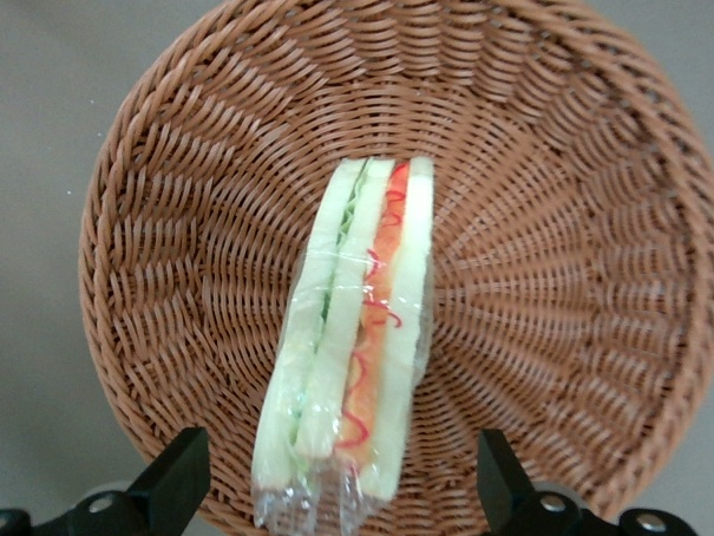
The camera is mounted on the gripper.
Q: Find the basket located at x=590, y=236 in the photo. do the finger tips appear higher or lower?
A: lower
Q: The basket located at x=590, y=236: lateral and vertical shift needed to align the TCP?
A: right 12.2 cm; up 6.6 cm
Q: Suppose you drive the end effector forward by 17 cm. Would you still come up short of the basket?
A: no
